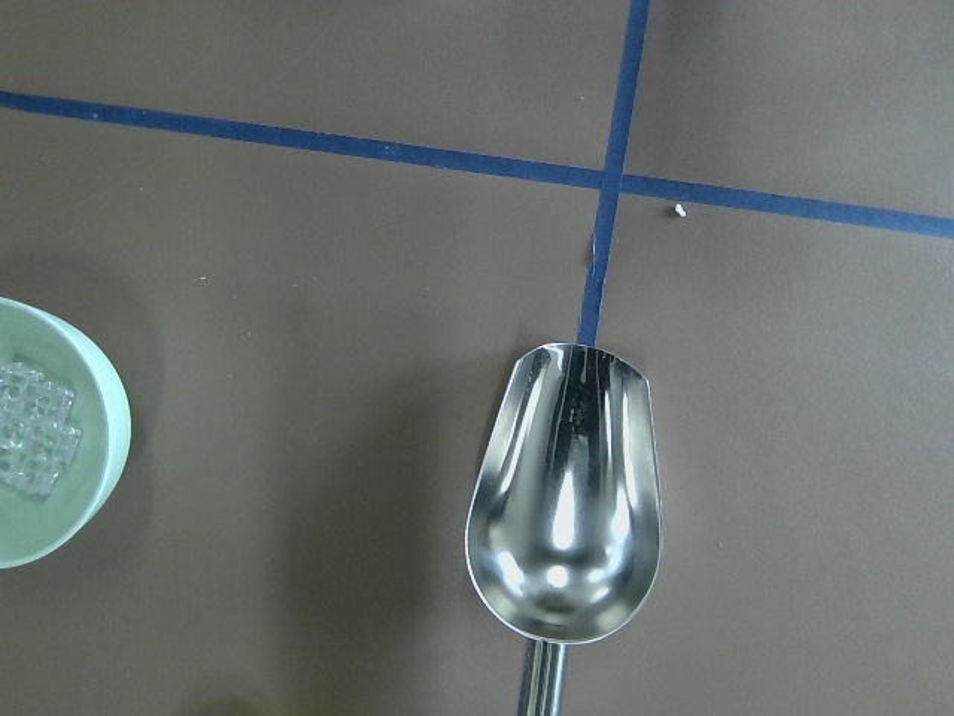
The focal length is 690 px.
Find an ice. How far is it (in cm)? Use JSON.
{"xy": [38, 436], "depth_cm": 37.1}
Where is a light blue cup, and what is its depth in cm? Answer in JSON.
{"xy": [38, 525], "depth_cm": 36.3}
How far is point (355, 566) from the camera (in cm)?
38.3
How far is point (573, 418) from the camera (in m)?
0.357
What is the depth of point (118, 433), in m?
0.373
